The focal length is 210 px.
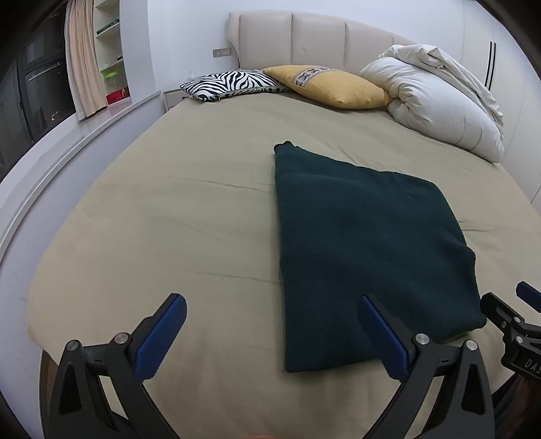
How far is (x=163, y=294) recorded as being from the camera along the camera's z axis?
0.169 meters

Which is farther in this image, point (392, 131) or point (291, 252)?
point (392, 131)

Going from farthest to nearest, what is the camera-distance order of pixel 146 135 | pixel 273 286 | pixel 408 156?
1. pixel 146 135
2. pixel 408 156
3. pixel 273 286

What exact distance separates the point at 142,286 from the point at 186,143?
30.2 cm

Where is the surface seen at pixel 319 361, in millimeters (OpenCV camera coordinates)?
(33, 90, 121)

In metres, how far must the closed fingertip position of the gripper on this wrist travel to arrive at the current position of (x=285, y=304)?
0.032

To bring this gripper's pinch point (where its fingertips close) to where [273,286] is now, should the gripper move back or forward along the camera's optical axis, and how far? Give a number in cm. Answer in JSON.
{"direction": "forward", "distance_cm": 4.9}

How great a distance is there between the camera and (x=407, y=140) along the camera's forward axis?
0.439 m

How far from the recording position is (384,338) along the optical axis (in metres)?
0.074

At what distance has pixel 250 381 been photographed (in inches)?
4.97

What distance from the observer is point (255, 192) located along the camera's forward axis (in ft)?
0.856

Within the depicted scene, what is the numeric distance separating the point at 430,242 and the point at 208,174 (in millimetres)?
308

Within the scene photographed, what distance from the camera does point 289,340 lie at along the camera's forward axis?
0.134 metres

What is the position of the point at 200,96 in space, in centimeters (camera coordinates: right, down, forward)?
(-23.7, -45.5, 55.1)

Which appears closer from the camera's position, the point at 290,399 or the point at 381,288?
the point at 290,399

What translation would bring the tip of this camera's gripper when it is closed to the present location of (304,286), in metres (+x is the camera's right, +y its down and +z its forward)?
(0.027, 0.007, 0.027)

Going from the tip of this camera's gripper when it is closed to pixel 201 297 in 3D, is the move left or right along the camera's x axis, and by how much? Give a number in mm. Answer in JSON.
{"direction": "left", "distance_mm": 61}

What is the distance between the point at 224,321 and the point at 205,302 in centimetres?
2.5

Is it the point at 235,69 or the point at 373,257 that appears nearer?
the point at 373,257

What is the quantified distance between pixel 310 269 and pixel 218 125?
40.9 centimetres

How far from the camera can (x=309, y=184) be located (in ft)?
0.734

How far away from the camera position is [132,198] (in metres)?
0.257

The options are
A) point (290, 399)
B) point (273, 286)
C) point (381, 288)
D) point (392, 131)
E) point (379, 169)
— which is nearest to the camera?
point (290, 399)

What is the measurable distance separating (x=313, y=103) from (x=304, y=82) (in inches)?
3.49

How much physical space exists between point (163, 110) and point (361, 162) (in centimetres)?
179.0

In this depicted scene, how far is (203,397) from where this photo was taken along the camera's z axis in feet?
0.375

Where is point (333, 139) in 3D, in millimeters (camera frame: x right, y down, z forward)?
(128, -190, 380)
